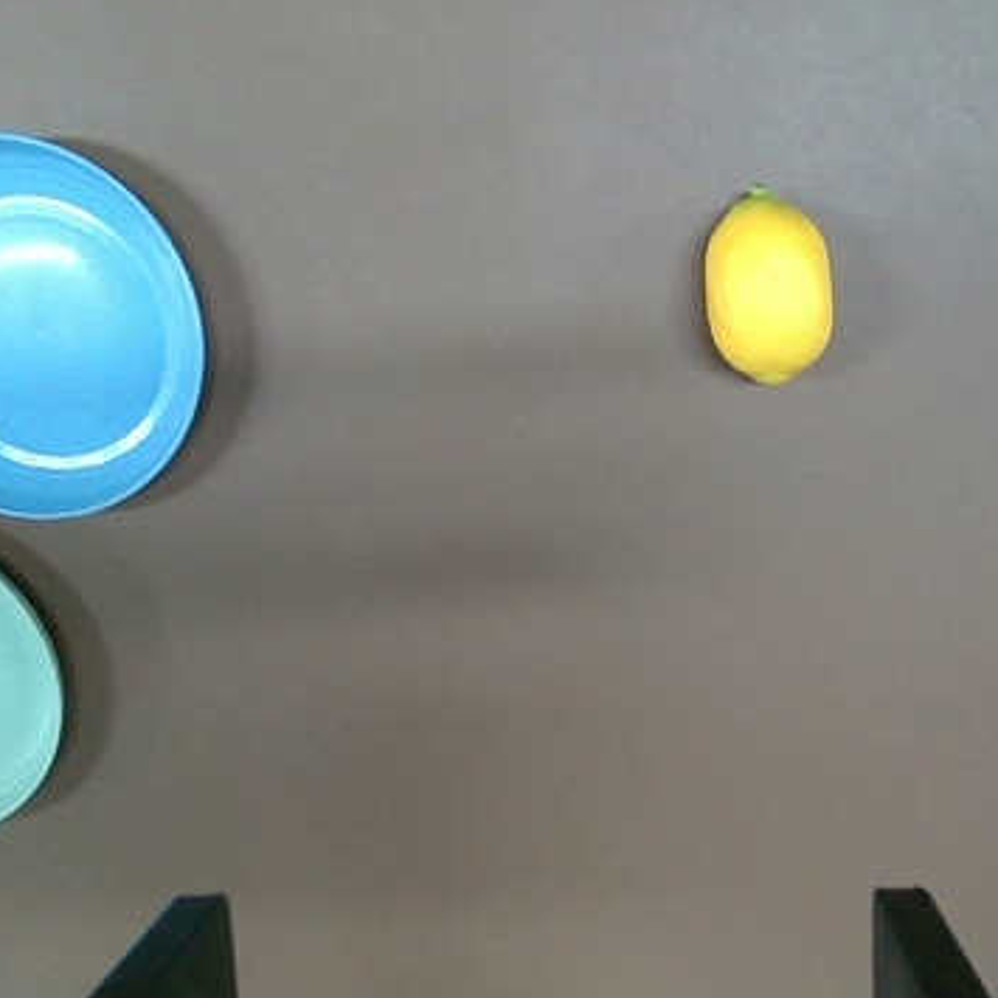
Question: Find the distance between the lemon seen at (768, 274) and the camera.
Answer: ~48.7 centimeters.

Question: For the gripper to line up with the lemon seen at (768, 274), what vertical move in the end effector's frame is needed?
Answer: Up by 12.7 centimeters.

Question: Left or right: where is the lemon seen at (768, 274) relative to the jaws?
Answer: Right.

